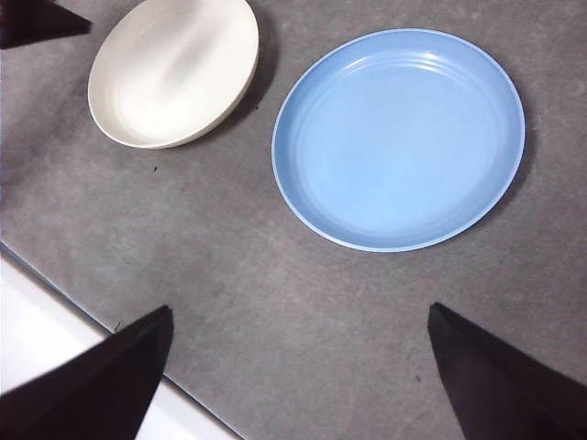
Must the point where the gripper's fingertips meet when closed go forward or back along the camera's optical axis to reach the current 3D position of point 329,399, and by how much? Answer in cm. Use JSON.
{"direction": "forward", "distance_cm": 18.8}

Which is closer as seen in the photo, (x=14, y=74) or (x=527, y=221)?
(x=527, y=221)

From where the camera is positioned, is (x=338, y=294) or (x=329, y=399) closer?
(x=329, y=399)

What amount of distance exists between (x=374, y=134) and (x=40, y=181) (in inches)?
14.73

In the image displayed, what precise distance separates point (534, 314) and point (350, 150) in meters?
0.189

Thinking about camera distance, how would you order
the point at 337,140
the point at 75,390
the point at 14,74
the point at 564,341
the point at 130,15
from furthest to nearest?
the point at 14,74
the point at 130,15
the point at 337,140
the point at 564,341
the point at 75,390

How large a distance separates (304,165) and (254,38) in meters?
0.153

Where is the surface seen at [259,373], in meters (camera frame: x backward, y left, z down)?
(-0.332, 0.033, 0.124)

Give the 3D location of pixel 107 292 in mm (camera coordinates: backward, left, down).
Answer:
(-395, 184, 71)

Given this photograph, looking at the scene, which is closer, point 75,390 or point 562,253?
point 75,390

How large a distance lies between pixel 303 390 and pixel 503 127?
255mm

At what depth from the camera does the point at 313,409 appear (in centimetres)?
31.2

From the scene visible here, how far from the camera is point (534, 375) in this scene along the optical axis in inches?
3.19

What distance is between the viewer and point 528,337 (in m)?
0.287

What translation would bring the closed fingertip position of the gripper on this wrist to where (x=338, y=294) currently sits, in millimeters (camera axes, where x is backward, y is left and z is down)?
(-210, -30, 32)

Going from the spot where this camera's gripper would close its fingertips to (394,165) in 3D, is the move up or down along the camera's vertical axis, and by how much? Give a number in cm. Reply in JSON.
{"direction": "up", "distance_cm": 7.5}

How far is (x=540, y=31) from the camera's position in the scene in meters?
0.353

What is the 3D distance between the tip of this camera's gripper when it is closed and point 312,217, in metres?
0.221

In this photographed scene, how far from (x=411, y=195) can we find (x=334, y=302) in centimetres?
10.7

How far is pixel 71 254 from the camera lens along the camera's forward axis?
0.422 meters

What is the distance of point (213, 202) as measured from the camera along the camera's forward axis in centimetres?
39.5

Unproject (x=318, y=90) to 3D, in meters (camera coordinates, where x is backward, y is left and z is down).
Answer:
(-0.382, -0.016, -0.119)

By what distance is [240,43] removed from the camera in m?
0.428

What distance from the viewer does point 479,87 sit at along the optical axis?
1.116ft

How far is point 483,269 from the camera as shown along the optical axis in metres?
0.308

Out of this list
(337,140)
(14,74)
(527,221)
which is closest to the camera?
(527,221)

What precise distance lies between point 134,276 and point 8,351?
0.493 ft
